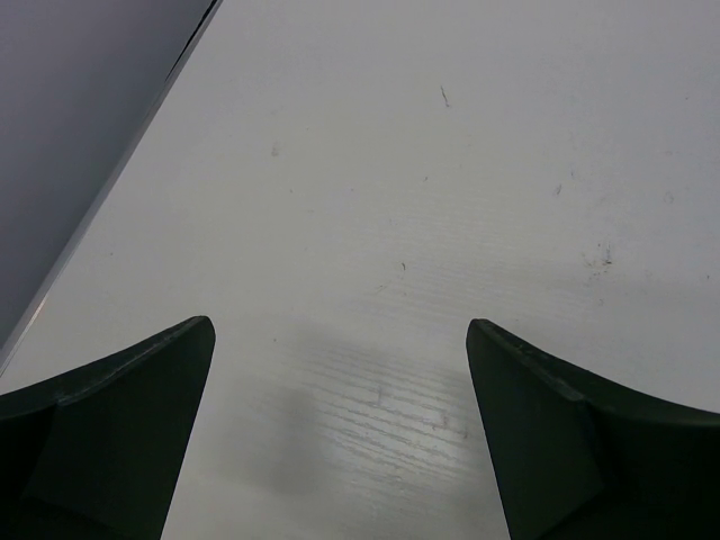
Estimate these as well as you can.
<question>Tell me the distance from the viewpoint to the spot at column 173, row 365. Answer in a sentence.</question>
<answer>The camera is 11.9 cm from the spot at column 173, row 365.</answer>
<question>How distant is the spot at column 173, row 365 from the spot at column 69, row 345? Tell me briefly.</question>
<answer>Roughly 15.9 cm in a straight line.</answer>
<question>How far into the scene is the spot at column 205, row 446, counting from the camera? Tell me briefly.</question>
<answer>20.1 cm, roughly.</answer>
